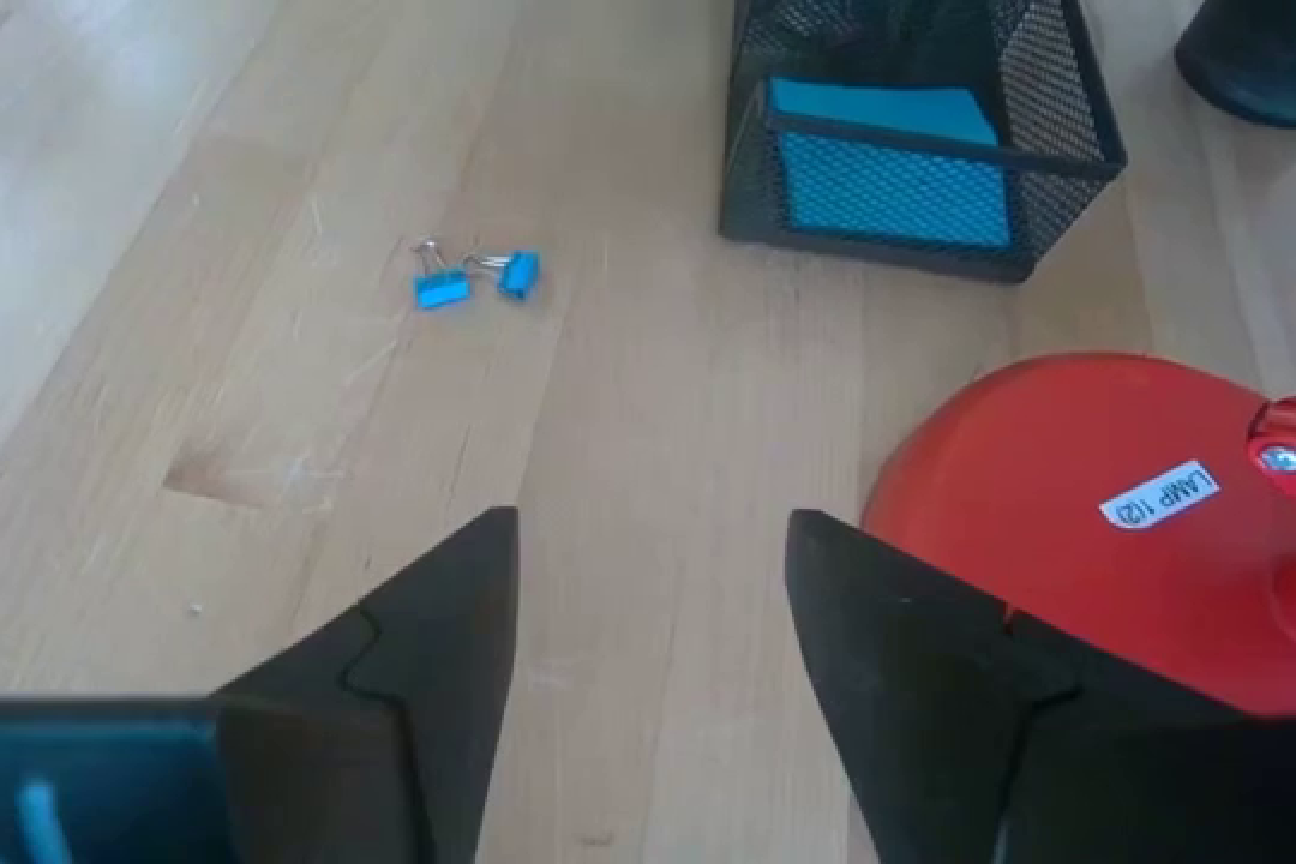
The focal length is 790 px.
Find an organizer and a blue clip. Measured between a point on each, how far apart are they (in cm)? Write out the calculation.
Organizer: at (925, 152), depth ≈ 22.4 cm
Blue clip: at (440, 284), depth ≈ 24.4 cm
Offset across the image ≈ 14.6 cm
Depth offset = 24.4 − 22.4 = 2.0 cm
Distance = √(offset across the image² + depth offset²) = √(14.6² + 2.0²) = 14.7 cm
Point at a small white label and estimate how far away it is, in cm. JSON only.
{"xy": [1182, 488], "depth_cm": 19.8}
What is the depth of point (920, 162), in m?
0.234
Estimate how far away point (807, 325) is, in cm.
25.0
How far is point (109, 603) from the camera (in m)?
0.195
